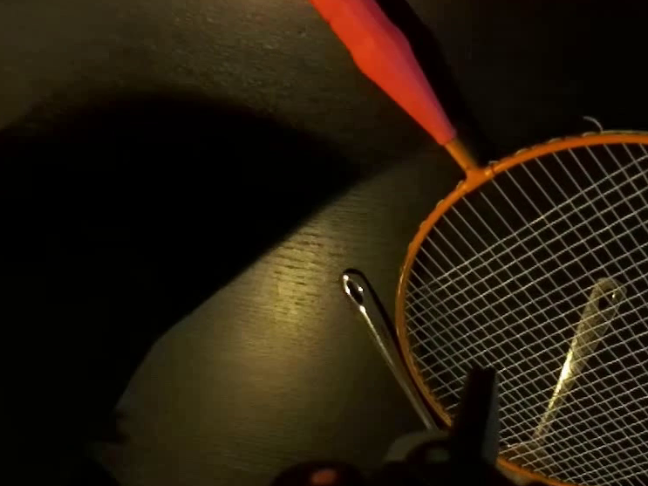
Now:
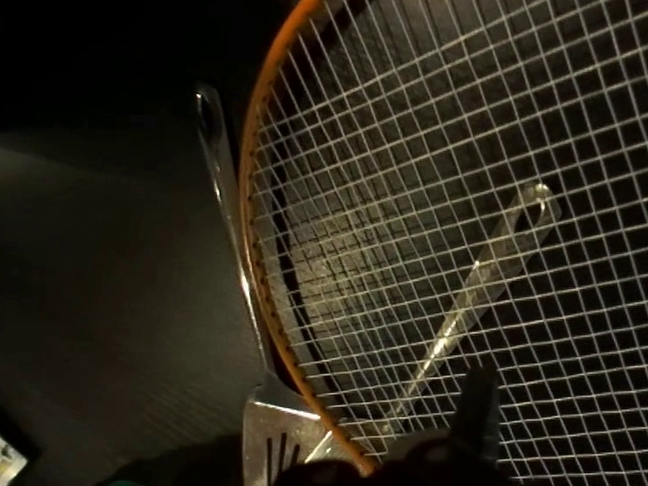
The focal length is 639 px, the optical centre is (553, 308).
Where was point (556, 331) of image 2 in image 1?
[642, 359]
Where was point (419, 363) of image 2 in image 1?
[551, 401]
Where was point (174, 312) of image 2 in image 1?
[349, 418]
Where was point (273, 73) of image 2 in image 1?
[416, 262]
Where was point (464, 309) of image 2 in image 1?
[576, 362]
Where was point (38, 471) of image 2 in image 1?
out of view
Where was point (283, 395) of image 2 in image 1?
hidden
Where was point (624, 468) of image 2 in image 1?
out of view
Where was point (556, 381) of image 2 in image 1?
out of view
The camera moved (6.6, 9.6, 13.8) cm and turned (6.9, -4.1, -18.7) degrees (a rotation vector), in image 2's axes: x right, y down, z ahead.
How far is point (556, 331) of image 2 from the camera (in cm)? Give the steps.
Same point in image 1: (642, 359)
Lens distortion: small
With the camera's turn undone = (642, 359) rotated by (-6.9, 4.1, 18.7) degrees = (656, 472)
Shift in y = 472 − 331 = 141 px
Pixels from centre = 472 − 308 = 164 px
Depth = (focal length × move down − pixels from centre × move ahead) / shift = (639 × 9.6 − 164 × 13.8) / 141 = (6134.4 − 2263.2) / 141 = 3871.2 / 141 = 27.5 cm
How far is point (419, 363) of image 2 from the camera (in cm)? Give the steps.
Same point in image 1: (551, 401)
Lens distortion: small
With the camera's turn undone = (551, 401) rotated by (-6.9, 4.1, 18.7) degrees = (553, 482)
Shift in x = 553 − 419 = 134 px
Pixels from centre = 553 − 553 = 0 px
Depth = (focal length × move right − pixels from centre × move ahead) / shift = (639 × 6.6 − 0 × 13.8) / 134 = (4217.4 − 0) / 134 = 4217.4 / 134 = 31.5 cm
